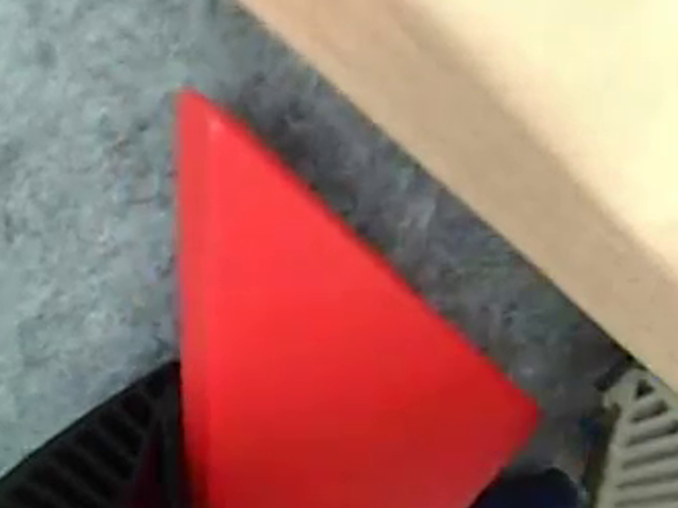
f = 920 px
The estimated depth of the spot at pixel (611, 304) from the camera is 12 cm.
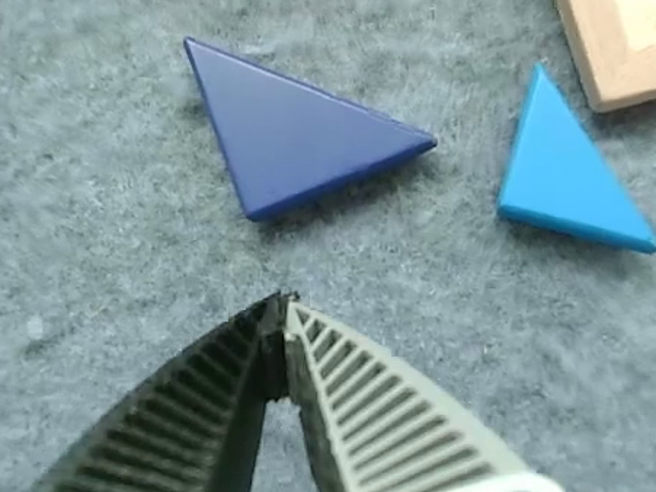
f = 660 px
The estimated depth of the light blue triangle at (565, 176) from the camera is 14 cm.
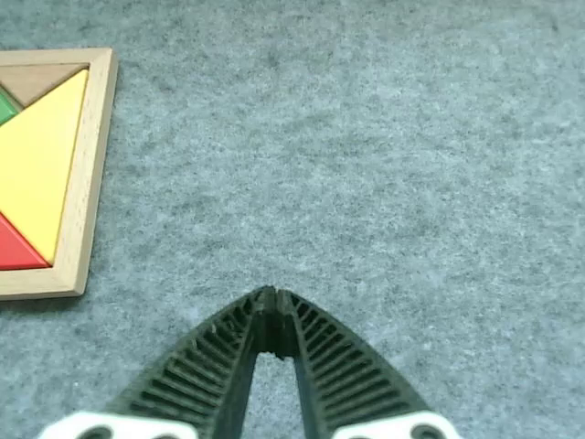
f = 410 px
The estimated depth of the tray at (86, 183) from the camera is 17 cm.
